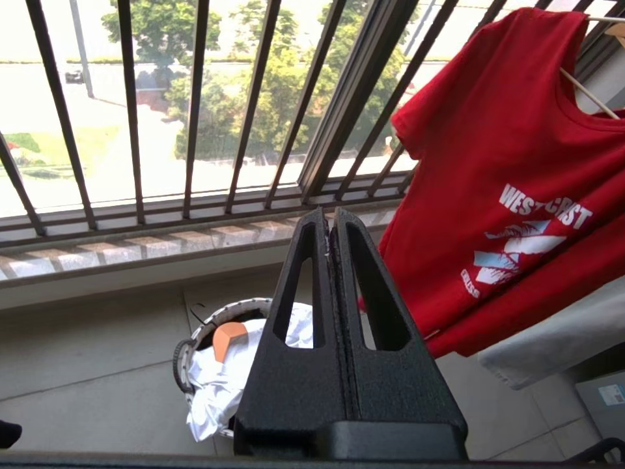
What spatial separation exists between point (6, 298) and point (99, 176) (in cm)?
43.1

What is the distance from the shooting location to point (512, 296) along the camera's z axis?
64.9 cm

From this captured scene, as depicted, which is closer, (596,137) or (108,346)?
(596,137)

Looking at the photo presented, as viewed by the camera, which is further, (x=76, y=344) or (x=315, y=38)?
(x=76, y=344)

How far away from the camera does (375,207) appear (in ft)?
4.824

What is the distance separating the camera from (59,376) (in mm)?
1172

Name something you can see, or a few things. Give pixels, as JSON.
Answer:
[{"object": "laundry basket", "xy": [238, 304]}]

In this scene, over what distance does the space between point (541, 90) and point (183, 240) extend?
94.4cm

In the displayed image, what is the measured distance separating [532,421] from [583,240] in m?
1.339

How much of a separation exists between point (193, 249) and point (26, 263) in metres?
0.424

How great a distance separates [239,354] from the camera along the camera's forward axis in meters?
1.087

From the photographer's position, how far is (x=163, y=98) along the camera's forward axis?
86.0 cm

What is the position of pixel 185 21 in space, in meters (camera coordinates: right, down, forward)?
(-0.221, -0.372, 0.726)

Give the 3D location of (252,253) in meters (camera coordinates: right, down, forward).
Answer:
(-0.184, 0.056, 1.285)

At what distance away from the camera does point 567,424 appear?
5.392 ft

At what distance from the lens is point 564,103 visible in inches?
20.72

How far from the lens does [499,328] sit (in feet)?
2.228
